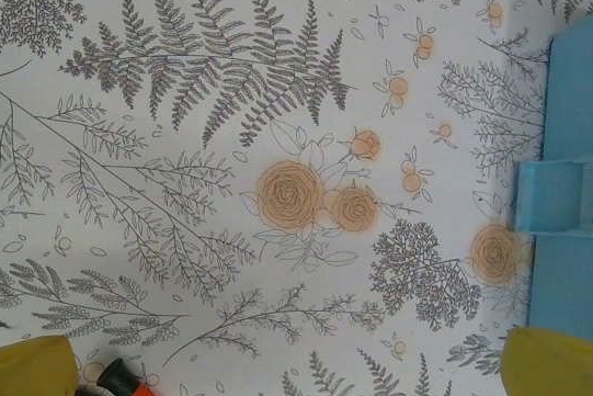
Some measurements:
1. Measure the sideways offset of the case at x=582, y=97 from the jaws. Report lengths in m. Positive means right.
+0.187
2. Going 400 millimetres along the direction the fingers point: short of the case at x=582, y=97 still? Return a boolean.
False
